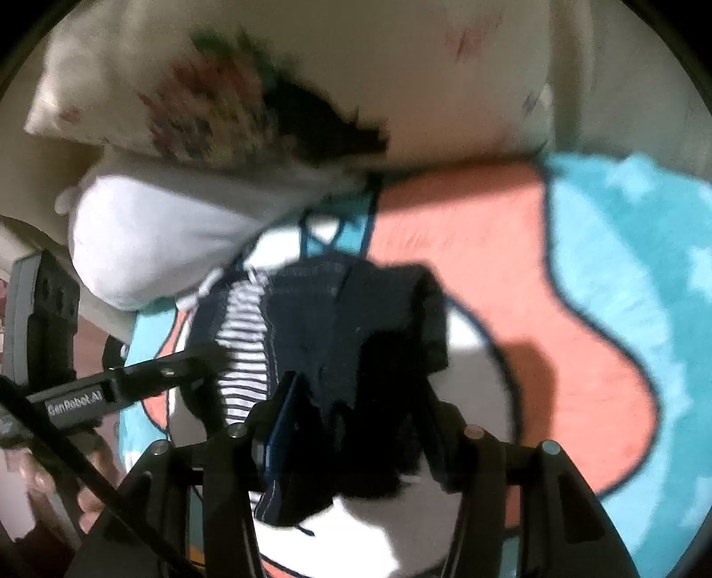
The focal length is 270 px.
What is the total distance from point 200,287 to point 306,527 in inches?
10.29

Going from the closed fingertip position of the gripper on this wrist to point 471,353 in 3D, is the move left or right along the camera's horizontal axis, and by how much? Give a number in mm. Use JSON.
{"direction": "right", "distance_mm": 65}

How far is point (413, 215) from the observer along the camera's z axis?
186mm

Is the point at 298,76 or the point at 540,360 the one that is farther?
the point at 540,360

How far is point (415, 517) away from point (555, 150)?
0.923 ft

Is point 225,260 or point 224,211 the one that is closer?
point 224,211

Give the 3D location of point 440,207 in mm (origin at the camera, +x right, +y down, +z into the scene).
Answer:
(62, -69, 178)

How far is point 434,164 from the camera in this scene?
7.38 inches

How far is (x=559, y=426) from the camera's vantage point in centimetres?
10.3

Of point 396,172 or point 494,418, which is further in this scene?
point 396,172

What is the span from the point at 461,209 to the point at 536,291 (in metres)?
0.076

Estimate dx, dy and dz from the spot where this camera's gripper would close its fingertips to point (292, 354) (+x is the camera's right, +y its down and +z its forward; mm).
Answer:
(-32, -11, 7)

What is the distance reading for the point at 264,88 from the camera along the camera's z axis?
0.313ft

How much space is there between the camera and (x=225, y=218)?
21.9cm

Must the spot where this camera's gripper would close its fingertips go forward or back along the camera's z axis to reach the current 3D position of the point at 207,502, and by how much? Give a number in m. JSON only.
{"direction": "back", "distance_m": 0.085}

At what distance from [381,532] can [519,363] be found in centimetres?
12.8

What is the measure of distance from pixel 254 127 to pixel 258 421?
0.148 m

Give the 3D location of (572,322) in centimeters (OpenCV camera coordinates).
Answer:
(12.4, 1.0, 11.8)

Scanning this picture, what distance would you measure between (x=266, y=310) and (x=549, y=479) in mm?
150

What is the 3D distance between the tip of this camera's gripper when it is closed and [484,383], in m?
0.070

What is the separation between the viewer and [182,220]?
203mm

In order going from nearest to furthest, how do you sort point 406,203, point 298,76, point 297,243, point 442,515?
1. point 298,76
2. point 442,515
3. point 406,203
4. point 297,243

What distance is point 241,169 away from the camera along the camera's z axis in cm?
19.2

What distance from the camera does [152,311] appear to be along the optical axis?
1.128 ft

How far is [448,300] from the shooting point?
0.510ft

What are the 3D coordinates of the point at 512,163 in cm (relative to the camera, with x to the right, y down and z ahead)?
(12.3, -10.9, 16.3)

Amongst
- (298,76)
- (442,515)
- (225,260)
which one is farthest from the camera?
(225,260)
